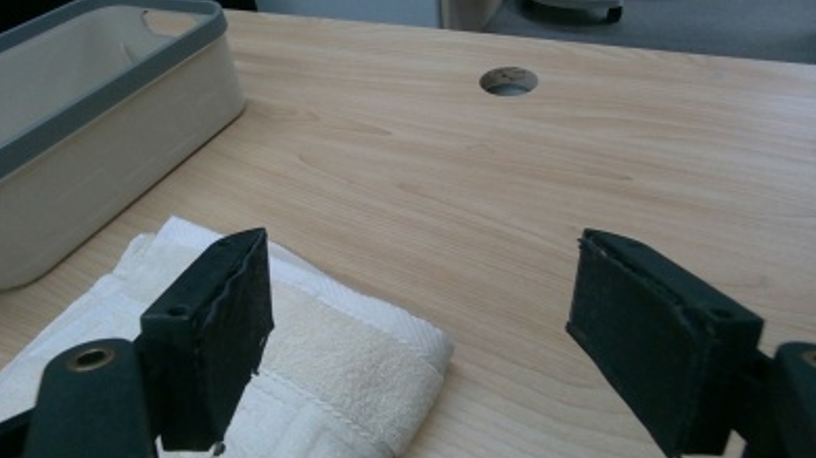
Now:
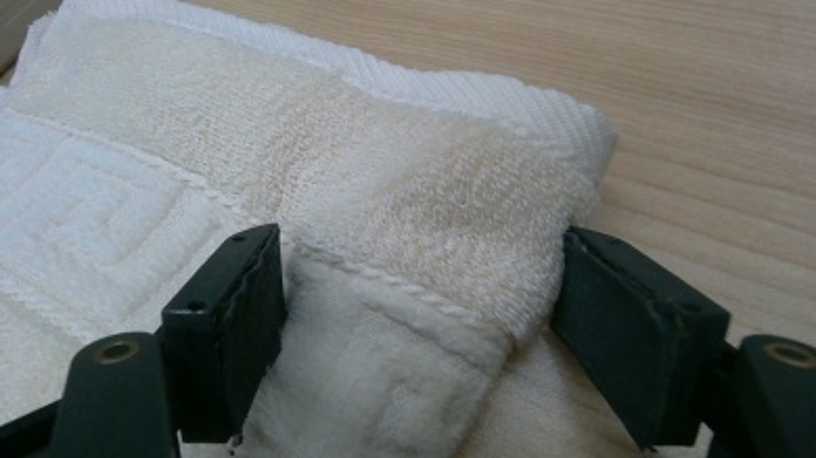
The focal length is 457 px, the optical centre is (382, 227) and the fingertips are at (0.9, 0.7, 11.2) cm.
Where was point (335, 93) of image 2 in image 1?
[315, 305]
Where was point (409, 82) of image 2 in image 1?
[354, 301]
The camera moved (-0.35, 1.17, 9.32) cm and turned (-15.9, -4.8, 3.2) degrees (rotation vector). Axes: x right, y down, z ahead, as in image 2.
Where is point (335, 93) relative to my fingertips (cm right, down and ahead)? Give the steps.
Match in image 1: (315, 305)
Lens distortion: small
With the camera's turn undone = (315, 305) rotated by (15.9, 4.8, -3.2) degrees = (355, 180)
Shift in y = 180 - 93 = 87 px
Pixels from centre = 180 - 227 = -47 px
Depth = (focal length * move down - pixels from centre * move ahead) / shift = (457 * 1.17 - (-47) * 9.32) / 87 = (534.69 - (-438.04)) / 87 = 972.73 / 87 = 11.2 cm
Right of the camera = (x - centre x) * depth / focal length = (335 - 382) * 11.2 / 457 = -1.2 cm
Down from the camera = (y - centre y) * depth / focal length = (93 - 227) * 11.2 / 457 = -3.3 cm
Offset = (right, down, depth) - fingertips = (-1.2, -3.3, 11.2) - (0.9, 0.7, 11.2) = (-2.1, -4.0, 0.0) cm
Between the fingers? no
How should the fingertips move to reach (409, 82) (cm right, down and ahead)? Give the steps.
Match in image 1: (354, 301)
Lens distortion: small
With the camera's turn undone = (354, 301) rotated by (15.9, 4.8, -3.2) degrees = (393, 174)
Shift in y = 174 - 82 = 92 px
Pixels from centre = 174 - 227 = -53 px
Depth = (focal length * move down - pixels from centre * move ahead) / shift = (457 * 1.17 - (-53) * 9.32) / 92 = (534.69 - (-493.96)) / 92 = 1028.65 / 92 = 11.2 cm
Right of the camera = (x - centre x) * depth / focal length = (409 - 382) * 11.2 / 457 = 0.7 cm
Down from the camera = (y - centre y) * depth / focal length = (82 - 227) * 11.2 / 457 = -3.6 cm
Offset = (right, down, depth) - fingertips = (0.7, -3.6, 11.2) - (0.9, 0.7, 11.2) = (-0.2, -4.3, 0.0) cm
Between the fingers? no
